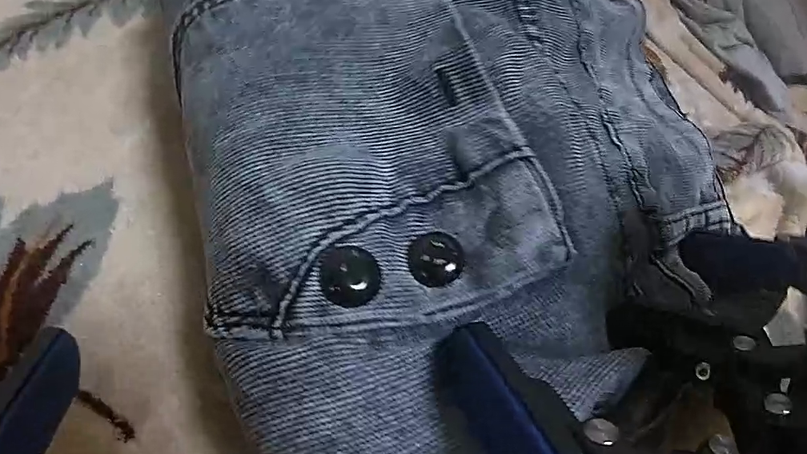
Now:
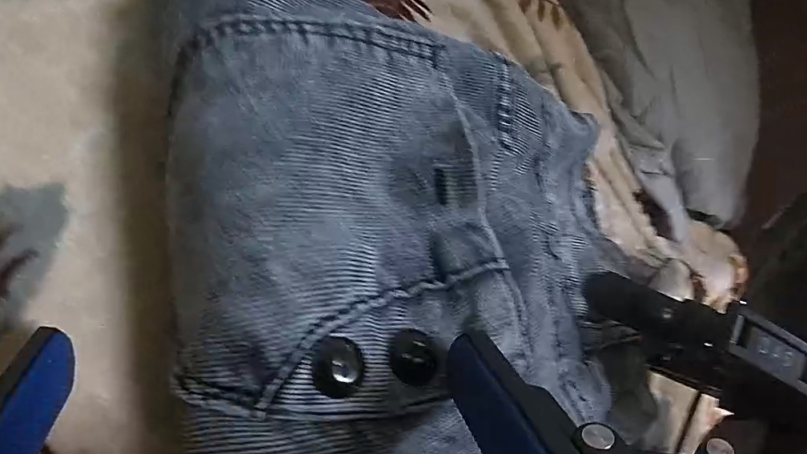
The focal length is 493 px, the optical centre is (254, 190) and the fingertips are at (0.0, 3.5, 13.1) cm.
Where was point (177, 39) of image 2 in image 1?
[171, 30]
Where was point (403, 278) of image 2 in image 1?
[421, 185]
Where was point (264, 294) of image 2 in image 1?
[264, 216]
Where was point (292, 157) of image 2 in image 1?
[277, 92]
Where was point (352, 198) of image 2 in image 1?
[352, 117]
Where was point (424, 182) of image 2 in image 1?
[429, 87]
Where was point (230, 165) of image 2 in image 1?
[221, 113]
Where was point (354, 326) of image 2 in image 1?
[364, 235]
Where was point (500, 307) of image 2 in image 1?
[526, 192]
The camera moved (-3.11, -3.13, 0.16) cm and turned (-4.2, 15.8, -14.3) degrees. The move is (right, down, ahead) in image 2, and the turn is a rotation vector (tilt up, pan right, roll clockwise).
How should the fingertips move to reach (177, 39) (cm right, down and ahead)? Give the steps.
In image 1: (171, 30)
Lens distortion: small
With the camera's turn undone = (171, 30) rotated by (4.2, -15.8, 14.3) degrees = (71, -61)
Disparity in x = 71 - 177 = -106 px
Pixels from centre = 71 - 254 = -183 px
Depth = (focal length * move right - pixels from centre * move ahead) / disparity = (493 * (-3.11) - (-183) * 0.16) / (-106) = (-1533.23 - (-29.28)) / (-106) = -1503.95 / (-106) = 14.2 cm
Right of the camera: about -2.3 cm
Down from the camera: about -4.5 cm
Offset = (right, down, depth) - fingertips = (-2.3, -4.5, 14.2) - (0.0, 3.5, 13.1) = (-2.3, -8.0, 1.1) cm
Between the fingers? no
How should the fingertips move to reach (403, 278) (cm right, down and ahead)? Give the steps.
In image 1: (421, 185)
Lens distortion: small
With the camera's turn undone = (421, 185) rotated by (4.2, -15.8, 14.3) degrees = (281, 173)
Disparity in x = 281 - 403 = -122 px
Pixels from centre = 281 - 254 = 27 px
Depth = (focal length * move right - pixels from centre * move ahead) / disparity = (493 * (-3.11) - 27 * 0.16) / (-122) = (-1533.23 - 4.32) / (-122) = -1537.55 / (-122) = 12.6 cm
Right of the camera: about 4.0 cm
Down from the camera: about 2.3 cm
Offset = (right, down, depth) - fingertips = (4.0, 2.3, 12.6) - (0.0, 3.5, 13.1) = (4.0, -1.2, -0.5) cm
Between the fingers? maybe
